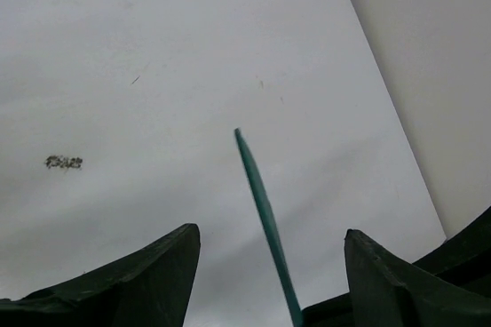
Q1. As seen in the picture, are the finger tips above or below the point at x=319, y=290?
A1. Above

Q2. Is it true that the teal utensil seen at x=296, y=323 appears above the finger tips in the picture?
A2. No

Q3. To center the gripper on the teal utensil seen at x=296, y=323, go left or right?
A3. Right

